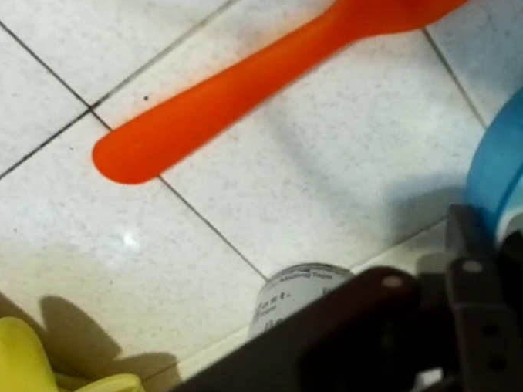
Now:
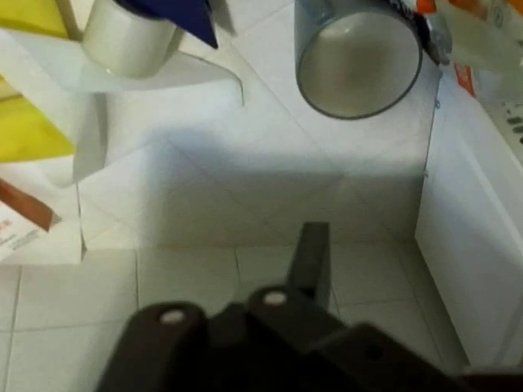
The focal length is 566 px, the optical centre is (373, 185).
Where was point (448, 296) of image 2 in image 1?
out of view
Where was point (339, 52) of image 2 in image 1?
out of view
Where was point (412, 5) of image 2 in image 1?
out of view
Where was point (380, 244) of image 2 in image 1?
out of view
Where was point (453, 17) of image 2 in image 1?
out of view
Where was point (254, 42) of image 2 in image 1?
out of view
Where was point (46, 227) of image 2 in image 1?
out of view
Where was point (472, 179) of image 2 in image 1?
out of view
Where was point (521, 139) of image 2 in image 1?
out of view
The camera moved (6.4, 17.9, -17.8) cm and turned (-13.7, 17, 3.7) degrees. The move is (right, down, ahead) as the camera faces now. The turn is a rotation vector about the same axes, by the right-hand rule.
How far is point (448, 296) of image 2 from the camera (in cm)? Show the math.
Same point in image 1: out of view, so can't triangulate
Depth ≈ 64.8 cm
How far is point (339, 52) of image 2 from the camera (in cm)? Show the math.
Same point in image 1: out of view, so can't triangulate
Depth ≈ 43.9 cm
